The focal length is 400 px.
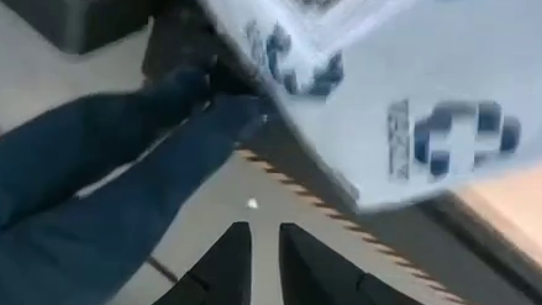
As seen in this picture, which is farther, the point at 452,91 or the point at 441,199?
the point at 441,199

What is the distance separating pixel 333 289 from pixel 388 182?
3.5cm

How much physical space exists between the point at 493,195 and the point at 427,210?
0.024 m

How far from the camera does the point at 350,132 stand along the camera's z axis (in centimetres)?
9.3

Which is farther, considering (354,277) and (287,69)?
(287,69)

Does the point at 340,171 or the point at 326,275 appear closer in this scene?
the point at 326,275

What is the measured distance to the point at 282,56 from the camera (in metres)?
0.093

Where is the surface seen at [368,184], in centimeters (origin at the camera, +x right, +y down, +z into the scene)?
(2.3, 0.8, 9.8)

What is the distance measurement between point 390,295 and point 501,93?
4.0cm

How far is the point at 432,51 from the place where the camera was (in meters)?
0.077

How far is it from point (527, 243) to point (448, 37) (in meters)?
0.120

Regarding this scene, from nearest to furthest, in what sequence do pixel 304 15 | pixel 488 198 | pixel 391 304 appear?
pixel 391 304
pixel 304 15
pixel 488 198

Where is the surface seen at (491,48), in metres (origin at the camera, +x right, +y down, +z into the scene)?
(0.037, -0.017, 0.072)

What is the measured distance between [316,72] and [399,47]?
1.8 centimetres

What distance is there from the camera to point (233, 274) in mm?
72

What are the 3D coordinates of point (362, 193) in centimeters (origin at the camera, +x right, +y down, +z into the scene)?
(2.2, 1.0, 10.0)

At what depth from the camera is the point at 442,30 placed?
74 millimetres

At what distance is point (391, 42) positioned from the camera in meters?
0.079

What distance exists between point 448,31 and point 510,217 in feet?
0.361

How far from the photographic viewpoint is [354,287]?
0.069 metres

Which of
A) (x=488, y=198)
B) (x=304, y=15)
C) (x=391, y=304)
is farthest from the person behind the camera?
(x=488, y=198)

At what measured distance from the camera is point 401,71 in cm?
8.1

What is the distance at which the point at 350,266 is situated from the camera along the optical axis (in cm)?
7.8
